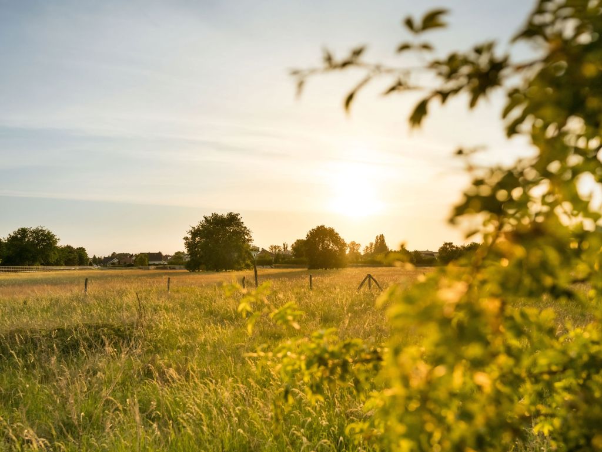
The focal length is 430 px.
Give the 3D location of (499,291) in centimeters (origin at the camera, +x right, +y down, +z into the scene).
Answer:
(64, 21, 139)

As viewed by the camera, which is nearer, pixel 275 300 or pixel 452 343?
pixel 452 343

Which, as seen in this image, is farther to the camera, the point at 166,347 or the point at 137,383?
the point at 166,347

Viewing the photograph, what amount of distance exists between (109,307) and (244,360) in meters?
8.45

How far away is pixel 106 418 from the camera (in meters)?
5.24

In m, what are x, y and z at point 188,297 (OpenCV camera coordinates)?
(-4.57, 2.92, 17.33)

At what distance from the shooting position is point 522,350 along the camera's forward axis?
197cm

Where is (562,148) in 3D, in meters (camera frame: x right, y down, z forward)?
(0.85, -0.25, 1.40)

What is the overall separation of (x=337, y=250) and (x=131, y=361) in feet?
236

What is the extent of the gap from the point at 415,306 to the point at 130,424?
4.80 m

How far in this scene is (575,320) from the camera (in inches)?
449

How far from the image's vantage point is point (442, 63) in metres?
1.54

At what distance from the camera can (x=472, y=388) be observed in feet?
7.85

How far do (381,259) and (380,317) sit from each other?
9.98 m

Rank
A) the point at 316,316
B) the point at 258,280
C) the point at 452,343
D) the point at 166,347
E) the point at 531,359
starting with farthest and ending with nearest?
the point at 258,280, the point at 316,316, the point at 166,347, the point at 531,359, the point at 452,343

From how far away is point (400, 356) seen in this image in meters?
1.40

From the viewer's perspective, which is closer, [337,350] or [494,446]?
[494,446]

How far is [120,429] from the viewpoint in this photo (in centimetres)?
510

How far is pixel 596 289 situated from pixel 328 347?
4.57 ft

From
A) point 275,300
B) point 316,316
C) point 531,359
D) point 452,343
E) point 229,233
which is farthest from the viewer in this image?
point 229,233

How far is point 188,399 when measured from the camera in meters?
5.54

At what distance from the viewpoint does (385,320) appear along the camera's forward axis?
10766mm

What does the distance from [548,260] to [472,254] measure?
0.98 ft
